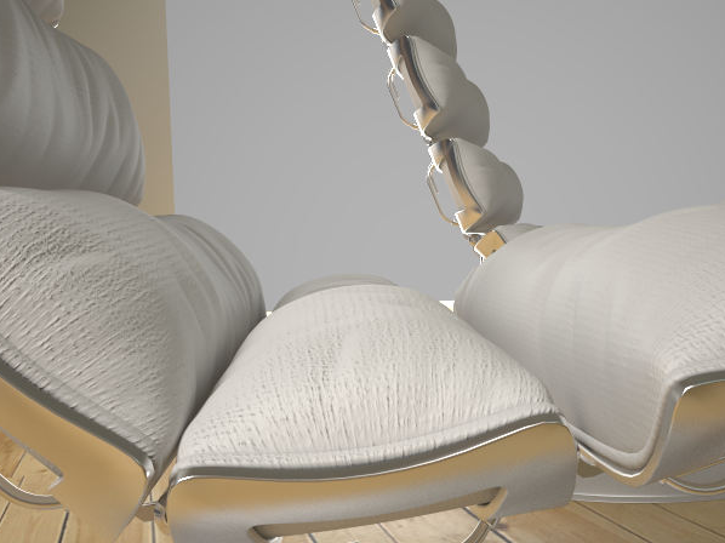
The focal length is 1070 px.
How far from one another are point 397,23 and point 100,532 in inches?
51.5

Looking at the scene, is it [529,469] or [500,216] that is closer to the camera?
[529,469]

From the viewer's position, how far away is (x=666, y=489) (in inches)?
58.1

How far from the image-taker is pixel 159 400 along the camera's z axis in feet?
1.10

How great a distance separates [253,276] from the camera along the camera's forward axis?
2.38 ft

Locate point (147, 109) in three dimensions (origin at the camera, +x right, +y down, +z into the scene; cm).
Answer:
(-136, -103, 689)

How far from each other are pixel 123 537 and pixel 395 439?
4.00ft

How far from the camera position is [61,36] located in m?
0.62

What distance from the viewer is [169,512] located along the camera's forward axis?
0.32m

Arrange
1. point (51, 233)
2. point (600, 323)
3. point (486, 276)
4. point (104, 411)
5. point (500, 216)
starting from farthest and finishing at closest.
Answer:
point (500, 216)
point (486, 276)
point (600, 323)
point (51, 233)
point (104, 411)

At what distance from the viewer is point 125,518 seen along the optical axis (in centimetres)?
33

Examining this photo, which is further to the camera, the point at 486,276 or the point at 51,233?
the point at 486,276

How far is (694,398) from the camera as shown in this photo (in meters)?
0.32

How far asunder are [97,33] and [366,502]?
6.88 meters

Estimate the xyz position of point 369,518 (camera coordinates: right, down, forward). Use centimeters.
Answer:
(0, 8, 35)

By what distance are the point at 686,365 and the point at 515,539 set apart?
3.42 ft

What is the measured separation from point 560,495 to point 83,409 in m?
0.15

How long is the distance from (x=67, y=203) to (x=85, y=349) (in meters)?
0.08

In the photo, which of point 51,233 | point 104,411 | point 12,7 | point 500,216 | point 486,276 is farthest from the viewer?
point 500,216

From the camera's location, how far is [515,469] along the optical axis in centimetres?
33

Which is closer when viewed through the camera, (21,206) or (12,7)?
(21,206)

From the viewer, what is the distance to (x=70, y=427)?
1.04ft

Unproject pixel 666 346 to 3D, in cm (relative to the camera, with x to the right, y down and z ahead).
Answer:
(10, 2, 34)
